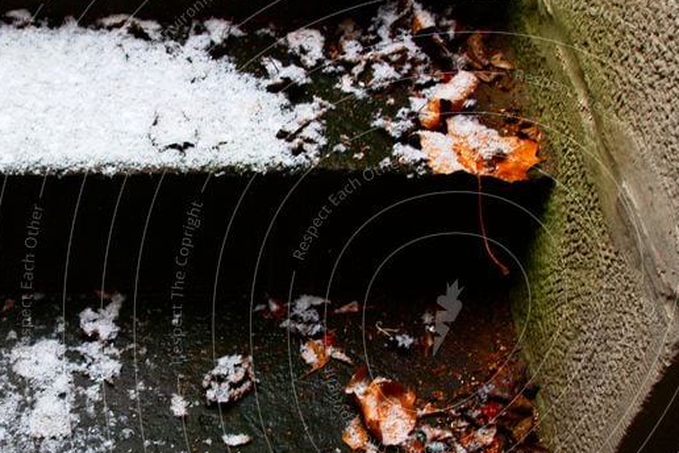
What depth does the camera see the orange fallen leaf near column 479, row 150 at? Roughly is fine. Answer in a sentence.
The estimated depth of the orange fallen leaf near column 479, row 150 from the camera is 108 centimetres.

